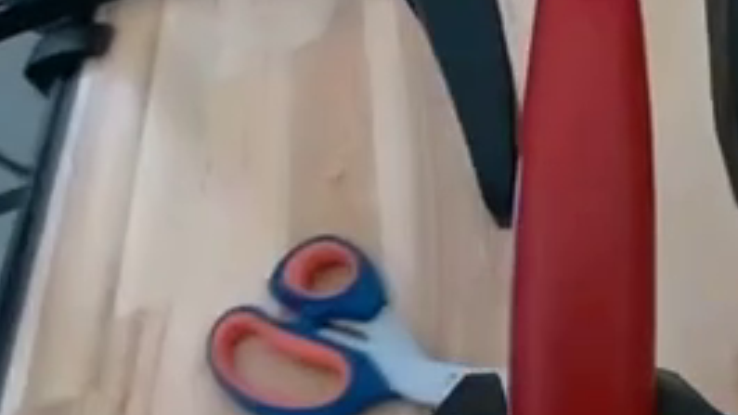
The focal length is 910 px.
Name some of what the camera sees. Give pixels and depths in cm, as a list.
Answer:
- red-handled screwdriver (583,304): 8.4 cm

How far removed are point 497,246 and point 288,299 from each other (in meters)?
0.088

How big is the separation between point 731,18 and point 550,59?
2.7 cm

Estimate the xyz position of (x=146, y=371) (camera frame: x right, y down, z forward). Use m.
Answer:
(-0.093, 0.070, 0.394)

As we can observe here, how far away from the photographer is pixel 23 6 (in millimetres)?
615

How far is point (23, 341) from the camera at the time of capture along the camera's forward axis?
1.431 ft

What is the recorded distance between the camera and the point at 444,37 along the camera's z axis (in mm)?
112

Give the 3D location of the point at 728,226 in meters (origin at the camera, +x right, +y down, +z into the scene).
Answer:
(0.135, 0.007, 0.323)

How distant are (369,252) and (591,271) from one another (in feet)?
0.995

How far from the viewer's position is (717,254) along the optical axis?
318 millimetres

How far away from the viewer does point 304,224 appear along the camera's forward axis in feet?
1.358

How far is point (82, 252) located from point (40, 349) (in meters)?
0.055

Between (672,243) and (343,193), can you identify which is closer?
(672,243)

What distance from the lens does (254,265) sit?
0.409 metres

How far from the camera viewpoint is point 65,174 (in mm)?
512

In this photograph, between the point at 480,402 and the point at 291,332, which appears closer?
the point at 480,402

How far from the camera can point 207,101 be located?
1.651ft

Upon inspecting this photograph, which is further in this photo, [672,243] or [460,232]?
[460,232]
